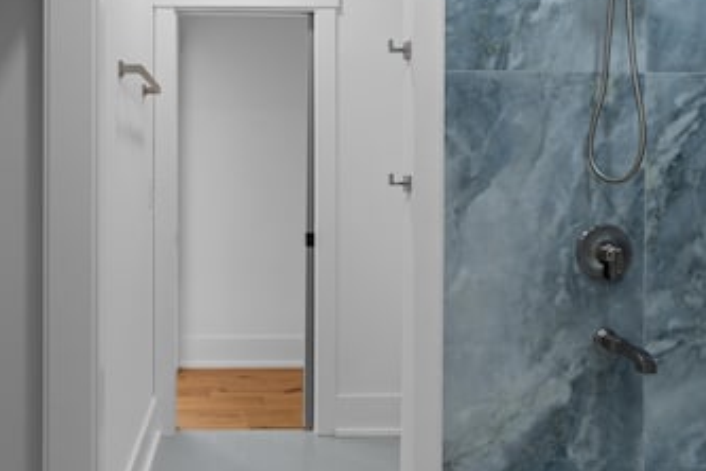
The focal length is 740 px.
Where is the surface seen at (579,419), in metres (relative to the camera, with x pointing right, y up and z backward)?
(0.61, -0.50, -2.18)

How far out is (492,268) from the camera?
212 cm

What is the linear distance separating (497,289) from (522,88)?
0.56 meters

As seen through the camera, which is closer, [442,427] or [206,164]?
[442,427]

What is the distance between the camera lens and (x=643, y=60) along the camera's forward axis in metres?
2.12

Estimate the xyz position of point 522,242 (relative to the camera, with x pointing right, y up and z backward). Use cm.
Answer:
(46, -2, -213)

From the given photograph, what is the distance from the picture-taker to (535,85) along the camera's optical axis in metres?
2.10

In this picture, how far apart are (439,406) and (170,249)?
170 cm

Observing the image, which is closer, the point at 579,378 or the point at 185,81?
the point at 579,378

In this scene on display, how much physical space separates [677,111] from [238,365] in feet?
10.4

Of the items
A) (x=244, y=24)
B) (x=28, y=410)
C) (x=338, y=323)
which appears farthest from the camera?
(x=244, y=24)

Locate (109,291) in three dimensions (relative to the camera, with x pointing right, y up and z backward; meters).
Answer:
(-0.71, -0.17, -2.11)

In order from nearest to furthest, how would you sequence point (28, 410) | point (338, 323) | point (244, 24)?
1. point (28, 410)
2. point (338, 323)
3. point (244, 24)

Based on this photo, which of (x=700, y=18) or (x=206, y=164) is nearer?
(x=700, y=18)

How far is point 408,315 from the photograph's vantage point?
2.16 m

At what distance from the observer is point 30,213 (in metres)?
1.88

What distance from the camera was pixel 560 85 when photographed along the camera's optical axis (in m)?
2.11

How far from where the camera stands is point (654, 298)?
7.14ft

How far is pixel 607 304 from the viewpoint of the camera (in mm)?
2165

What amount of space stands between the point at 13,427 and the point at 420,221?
1.25 metres

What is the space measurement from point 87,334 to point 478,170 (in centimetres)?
113

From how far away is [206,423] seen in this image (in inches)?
141

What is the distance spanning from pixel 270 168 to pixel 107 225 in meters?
2.58
